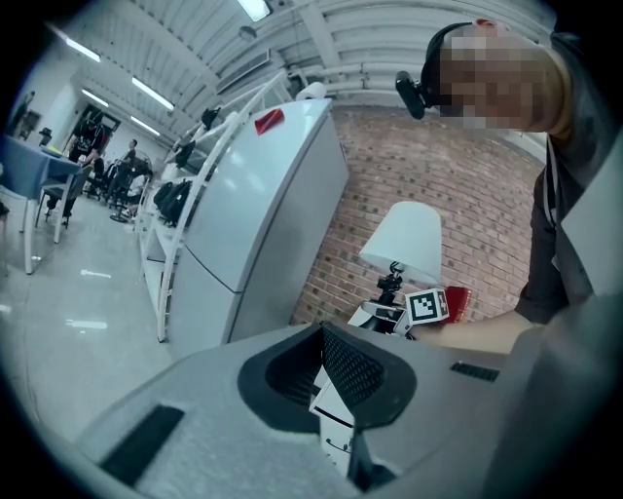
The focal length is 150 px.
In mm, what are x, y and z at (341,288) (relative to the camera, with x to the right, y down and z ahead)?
(156, 246, 903)

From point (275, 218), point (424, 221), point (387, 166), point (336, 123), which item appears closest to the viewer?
point (424, 221)

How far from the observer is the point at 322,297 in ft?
3.057

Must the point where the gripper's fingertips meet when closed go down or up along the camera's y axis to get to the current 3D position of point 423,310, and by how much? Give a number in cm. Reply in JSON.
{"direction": "down", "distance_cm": 6.7}

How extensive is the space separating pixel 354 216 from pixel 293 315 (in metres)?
0.799

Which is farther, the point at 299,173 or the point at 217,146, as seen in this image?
the point at 217,146

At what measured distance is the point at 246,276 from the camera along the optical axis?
1.513 ft

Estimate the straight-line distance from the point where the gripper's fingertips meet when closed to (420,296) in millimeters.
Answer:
256

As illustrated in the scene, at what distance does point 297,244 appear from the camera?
67.9 centimetres

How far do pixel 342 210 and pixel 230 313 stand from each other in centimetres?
88.7

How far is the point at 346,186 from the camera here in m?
1.027

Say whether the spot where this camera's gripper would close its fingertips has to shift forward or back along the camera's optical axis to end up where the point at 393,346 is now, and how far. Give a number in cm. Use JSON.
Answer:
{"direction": "back", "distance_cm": 4.2}

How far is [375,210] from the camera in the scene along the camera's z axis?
919 millimetres

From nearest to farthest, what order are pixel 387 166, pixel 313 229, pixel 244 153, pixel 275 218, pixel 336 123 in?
pixel 275 218
pixel 244 153
pixel 313 229
pixel 387 166
pixel 336 123

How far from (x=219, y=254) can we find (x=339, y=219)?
75.8cm

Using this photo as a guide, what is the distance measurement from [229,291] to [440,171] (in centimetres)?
140.8

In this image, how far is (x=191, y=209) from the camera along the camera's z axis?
626mm

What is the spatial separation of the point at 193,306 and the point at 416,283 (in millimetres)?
1149

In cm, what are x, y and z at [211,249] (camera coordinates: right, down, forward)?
(-41.4, -0.4, 51.3)

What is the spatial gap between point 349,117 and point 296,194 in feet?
4.363

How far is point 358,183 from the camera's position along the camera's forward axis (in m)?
0.994

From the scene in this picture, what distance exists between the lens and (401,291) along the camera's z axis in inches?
30.69

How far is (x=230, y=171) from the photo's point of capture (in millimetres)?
574

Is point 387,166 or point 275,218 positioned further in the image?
point 387,166

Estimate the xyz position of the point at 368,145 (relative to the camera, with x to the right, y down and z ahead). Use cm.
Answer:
(42.5, -85.5, 102.4)

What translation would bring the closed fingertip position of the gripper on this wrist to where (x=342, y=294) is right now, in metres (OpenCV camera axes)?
(0.153, 0.228, 0.784)

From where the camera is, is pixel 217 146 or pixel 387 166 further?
pixel 387 166
